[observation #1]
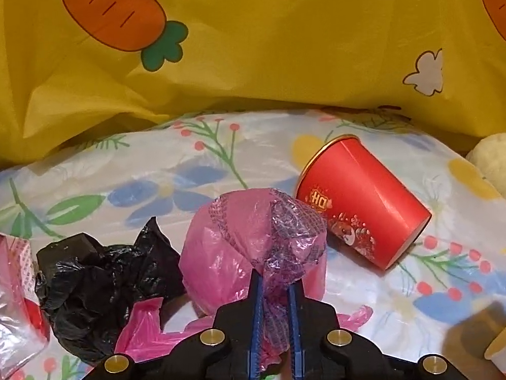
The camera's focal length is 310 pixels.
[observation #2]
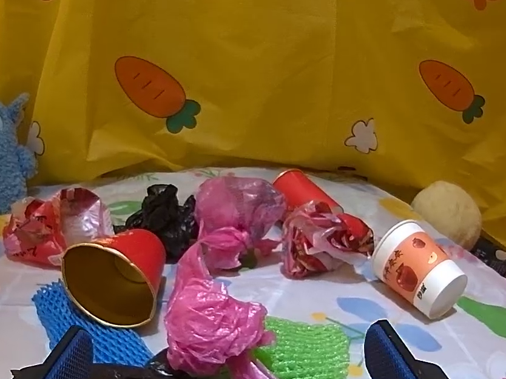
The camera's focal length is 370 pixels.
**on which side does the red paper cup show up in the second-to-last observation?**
right

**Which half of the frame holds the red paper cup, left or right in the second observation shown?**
left

